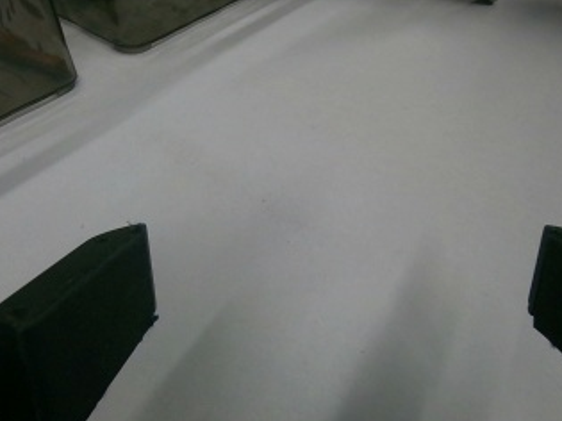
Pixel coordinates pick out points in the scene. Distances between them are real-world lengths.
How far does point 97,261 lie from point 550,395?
0.134 metres

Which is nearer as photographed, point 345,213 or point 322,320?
point 322,320

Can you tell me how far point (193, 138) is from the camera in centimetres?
16.7

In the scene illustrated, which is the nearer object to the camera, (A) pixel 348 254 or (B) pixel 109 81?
(A) pixel 348 254

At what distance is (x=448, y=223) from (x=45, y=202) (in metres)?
0.151

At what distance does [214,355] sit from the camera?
11.3cm

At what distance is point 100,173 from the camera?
15.0 centimetres

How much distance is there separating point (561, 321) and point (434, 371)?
0.054 meters

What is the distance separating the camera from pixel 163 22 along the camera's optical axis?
20.2 cm

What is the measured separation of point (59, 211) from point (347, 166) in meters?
0.111

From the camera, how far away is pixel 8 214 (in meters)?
0.135

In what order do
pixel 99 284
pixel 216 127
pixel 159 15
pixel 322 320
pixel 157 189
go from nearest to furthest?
pixel 99 284, pixel 322 320, pixel 157 189, pixel 216 127, pixel 159 15

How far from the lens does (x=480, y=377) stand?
11.6 centimetres

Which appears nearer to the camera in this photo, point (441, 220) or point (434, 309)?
point (434, 309)

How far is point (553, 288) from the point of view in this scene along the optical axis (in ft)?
0.234

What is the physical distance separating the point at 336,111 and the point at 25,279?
0.143m

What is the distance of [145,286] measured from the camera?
0.269ft

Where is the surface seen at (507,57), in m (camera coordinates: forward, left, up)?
(0.248, -0.152, 0.102)

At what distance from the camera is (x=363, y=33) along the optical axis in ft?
0.798

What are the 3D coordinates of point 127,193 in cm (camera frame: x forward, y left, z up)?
(14.6, 5.6, 0.6)

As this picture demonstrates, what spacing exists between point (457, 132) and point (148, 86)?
0.153 metres

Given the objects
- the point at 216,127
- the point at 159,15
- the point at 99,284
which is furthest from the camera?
the point at 159,15

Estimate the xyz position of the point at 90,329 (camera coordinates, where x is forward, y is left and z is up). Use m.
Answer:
(0.067, 0.032, -0.020)
